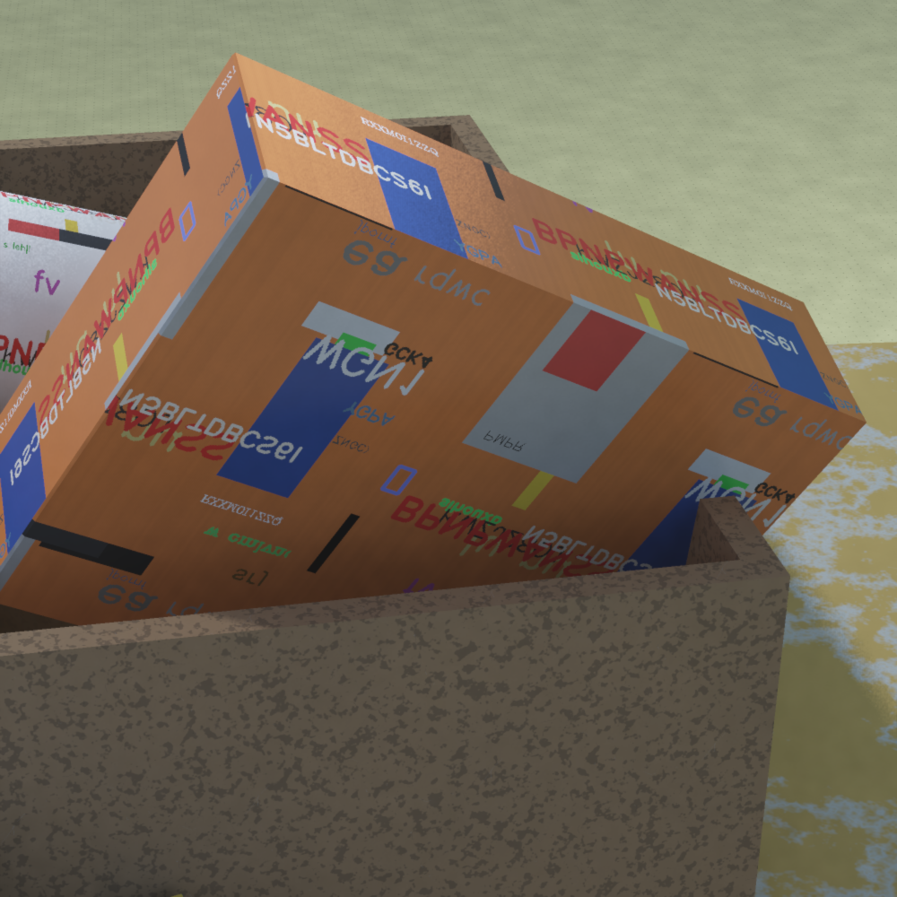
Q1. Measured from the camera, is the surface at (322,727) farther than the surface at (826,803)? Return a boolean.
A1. False

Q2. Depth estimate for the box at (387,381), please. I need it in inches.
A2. ~23.9 inches

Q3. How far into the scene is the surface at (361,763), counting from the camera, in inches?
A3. ~24.6 inches

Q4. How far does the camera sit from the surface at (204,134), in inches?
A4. ~23.3 inches

